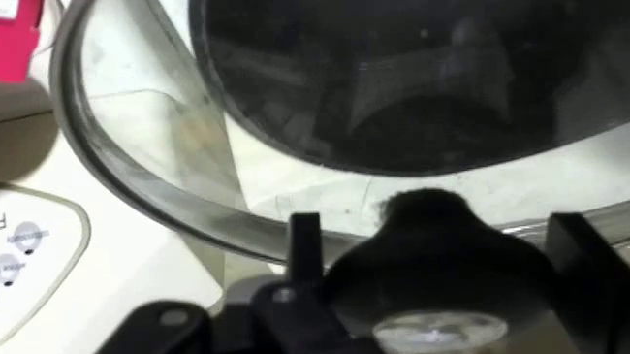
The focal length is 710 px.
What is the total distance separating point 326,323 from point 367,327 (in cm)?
4.0

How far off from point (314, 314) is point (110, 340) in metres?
0.03

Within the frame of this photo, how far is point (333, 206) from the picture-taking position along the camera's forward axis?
0.22 m

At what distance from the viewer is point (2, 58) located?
0.19 metres

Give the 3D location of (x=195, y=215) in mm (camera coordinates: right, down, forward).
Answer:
(-36, 12, 215)

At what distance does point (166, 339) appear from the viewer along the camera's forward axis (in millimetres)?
109

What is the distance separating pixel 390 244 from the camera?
155 millimetres

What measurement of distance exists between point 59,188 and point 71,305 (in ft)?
0.23

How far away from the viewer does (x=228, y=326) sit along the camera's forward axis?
0.12 m

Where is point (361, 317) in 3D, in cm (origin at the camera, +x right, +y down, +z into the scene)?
(1.0, 3.0, 15.2)

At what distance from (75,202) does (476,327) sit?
32.8 centimetres

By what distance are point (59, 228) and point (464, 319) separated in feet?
1.09

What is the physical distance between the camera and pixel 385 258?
0.500 ft

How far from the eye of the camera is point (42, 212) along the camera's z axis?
0.43 m

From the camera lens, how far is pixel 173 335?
111 mm

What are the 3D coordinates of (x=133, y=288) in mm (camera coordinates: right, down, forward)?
(-111, 68, 433)

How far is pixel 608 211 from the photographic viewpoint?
0.21 meters
